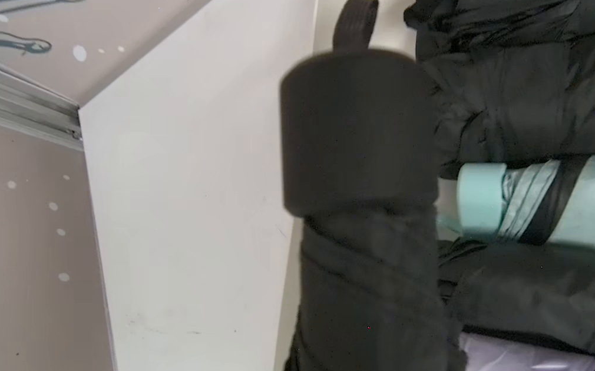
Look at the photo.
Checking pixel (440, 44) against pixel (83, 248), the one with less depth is pixel (440, 44).
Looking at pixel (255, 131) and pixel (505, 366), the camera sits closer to pixel (505, 366).
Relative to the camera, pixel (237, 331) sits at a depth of thirteen inches.
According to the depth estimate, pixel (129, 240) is sixteen inches from the camera.
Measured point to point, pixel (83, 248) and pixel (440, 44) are eighteen inches apart.
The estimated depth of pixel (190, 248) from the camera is fifteen inches.
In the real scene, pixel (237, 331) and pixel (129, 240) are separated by six inches, point to point.
